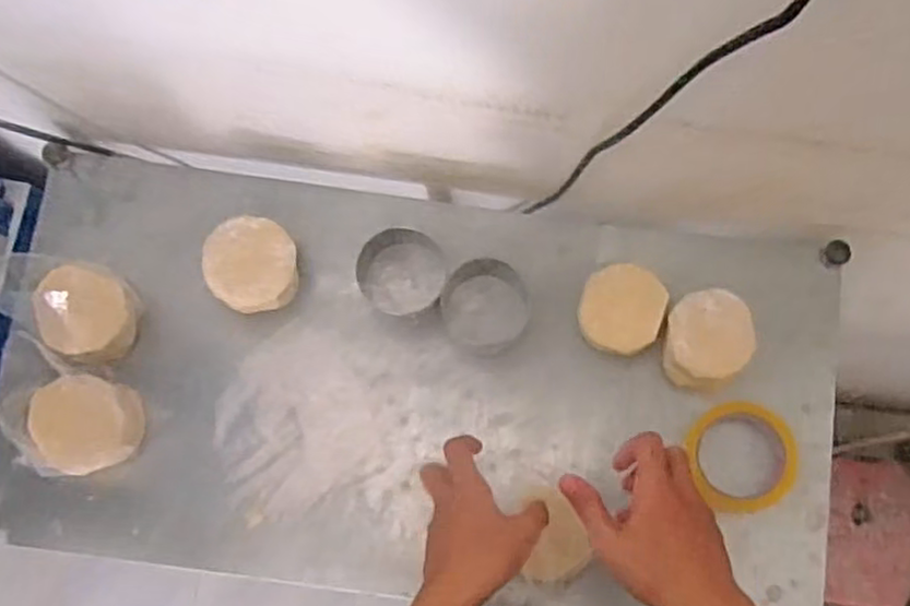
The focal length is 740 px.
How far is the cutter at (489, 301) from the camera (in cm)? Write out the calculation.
Opposite edges: (484, 258), (484, 355)
Real size across the line of sight ~ 9.3 cm
Size in the image = 355 - 258 = 97 px
Depth = focal length * real size / size in the image = 740 * 9.3 / 97 = 70.9 cm
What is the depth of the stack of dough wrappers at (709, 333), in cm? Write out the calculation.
Opposite edges: (710, 288), (710, 389)
Real size across the line of sight ~ 9.6 cm
Size in the image = 389 - 288 = 101 px
Depth = focal length * real size / size in the image = 740 * 9.6 / 101 = 70.3 cm
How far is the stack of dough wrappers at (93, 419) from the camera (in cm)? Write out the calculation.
Opposite edges: (25, 424), (146, 424)
Real size across the line of sight ~ 10.9 cm
Size in the image = 146 - 25 = 121 px
Depth = focal length * real size / size in the image = 740 * 10.9 / 121 = 66.7 cm
